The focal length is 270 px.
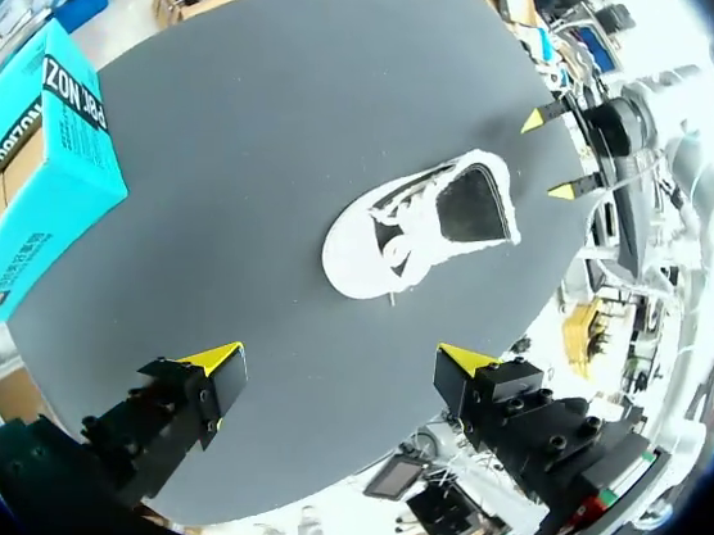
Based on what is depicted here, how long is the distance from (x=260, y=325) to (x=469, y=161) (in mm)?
260

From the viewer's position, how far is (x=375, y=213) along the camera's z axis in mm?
248

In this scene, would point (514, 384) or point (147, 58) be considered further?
point (147, 58)

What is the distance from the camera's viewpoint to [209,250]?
246 mm

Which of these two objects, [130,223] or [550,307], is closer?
[130,223]

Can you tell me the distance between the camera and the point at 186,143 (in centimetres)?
22.6

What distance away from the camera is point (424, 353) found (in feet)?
1.106

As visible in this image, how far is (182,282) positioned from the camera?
239 millimetres

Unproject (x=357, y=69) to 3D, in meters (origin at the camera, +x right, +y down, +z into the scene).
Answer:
(0.004, -0.251, 0.279)

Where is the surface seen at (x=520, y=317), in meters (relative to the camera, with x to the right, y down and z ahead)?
(0.282, 0.089, 0.401)

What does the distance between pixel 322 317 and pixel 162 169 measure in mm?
240

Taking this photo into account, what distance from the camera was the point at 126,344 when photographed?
21.8 cm

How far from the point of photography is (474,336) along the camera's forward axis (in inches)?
14.37

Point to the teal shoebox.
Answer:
(26, 173)

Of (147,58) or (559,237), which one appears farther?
(559,237)

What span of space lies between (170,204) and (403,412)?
1.273 feet

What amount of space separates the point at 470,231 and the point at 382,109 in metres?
0.192

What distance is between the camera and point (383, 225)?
24.5 centimetres

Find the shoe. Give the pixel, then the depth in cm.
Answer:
[423, 221], 23.1 cm
